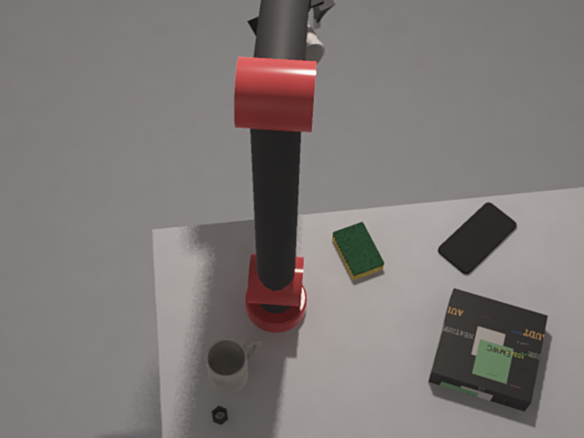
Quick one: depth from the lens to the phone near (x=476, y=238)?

167 centimeters.

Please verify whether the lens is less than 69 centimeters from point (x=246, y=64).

No.

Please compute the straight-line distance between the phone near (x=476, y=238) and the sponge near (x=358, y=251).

23 centimeters.

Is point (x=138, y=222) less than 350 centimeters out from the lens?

Yes.

